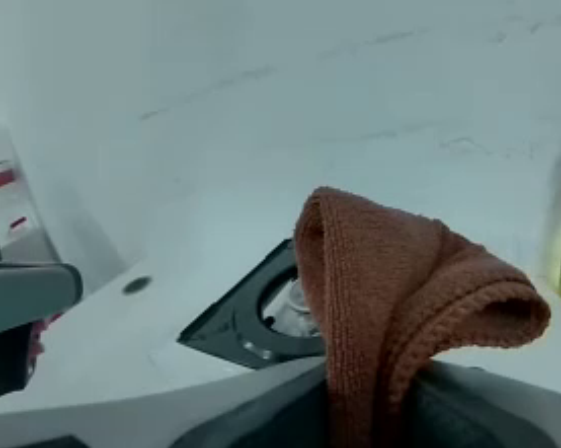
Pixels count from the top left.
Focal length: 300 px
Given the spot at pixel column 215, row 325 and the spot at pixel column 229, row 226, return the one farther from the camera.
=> Looking at the spot at pixel column 215, row 325 and the spot at pixel column 229, row 226, the one further back is the spot at pixel column 229, row 226.
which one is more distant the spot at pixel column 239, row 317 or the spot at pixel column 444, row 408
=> Depth comparison of the spot at pixel column 239, row 317 and the spot at pixel column 444, row 408: the farther is the spot at pixel column 239, row 317.
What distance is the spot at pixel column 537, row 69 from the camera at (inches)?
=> The camera's distance to the spot at pixel column 537, row 69 comes out to 8.6 inches.
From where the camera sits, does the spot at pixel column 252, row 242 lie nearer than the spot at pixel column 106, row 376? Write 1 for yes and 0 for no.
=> 0
